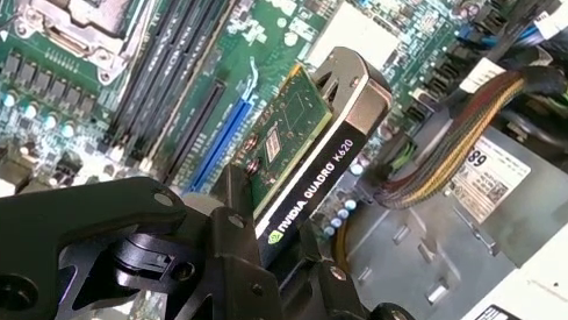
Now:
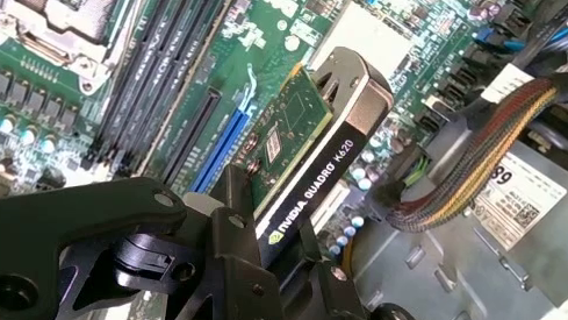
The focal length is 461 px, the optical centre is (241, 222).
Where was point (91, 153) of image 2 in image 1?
[107, 137]
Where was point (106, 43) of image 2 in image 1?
[123, 37]
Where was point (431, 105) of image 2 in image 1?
[417, 96]
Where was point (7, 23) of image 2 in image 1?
[35, 18]
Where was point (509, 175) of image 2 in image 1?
[484, 158]
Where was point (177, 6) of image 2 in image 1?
[187, 4]
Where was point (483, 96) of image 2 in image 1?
[461, 86]
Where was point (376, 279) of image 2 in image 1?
[367, 256]
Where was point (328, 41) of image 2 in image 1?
[323, 37]
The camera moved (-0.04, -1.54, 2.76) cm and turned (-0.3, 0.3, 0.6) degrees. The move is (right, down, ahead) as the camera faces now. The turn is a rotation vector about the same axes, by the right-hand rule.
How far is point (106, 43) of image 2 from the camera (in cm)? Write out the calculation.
Same point in image 1: (123, 37)
Lens distortion: small
With the camera's turn undone = (123, 37) rotated by (0.3, -0.3, -0.6) degrees = (118, 35)
Parallax in x = 118 − 106 = 12 px
Pixels from centre = 118 − 241 = -123 px
Depth = (focal length × move right − pixels from centre × move ahead) ÷ parallax = (461 × (-0.04) − (-123) × 2.76) ÷ 12 = (-18.44 − (-339.48)) ÷ 12 = 321.04 ÷ 12 = 26.8 cm
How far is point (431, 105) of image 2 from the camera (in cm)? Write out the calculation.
Same point in image 1: (417, 96)
Lens distortion: small
With the camera's turn undone = (417, 96) rotated by (0.3, -0.3, -0.6) degrees = (413, 92)
Parallax in x = 413 − 431 = -18 px
Pixels from centre = 413 − 241 = 172 px
Depth = (focal length × move right − pixels from centre × move ahead) ÷ parallax = (461 × (-0.04) − 172 × 2.76) ÷ (-18) = (-18.44 − 474.72) ÷ (-18) = -493.16 ÷ (-18) = 27.4 cm
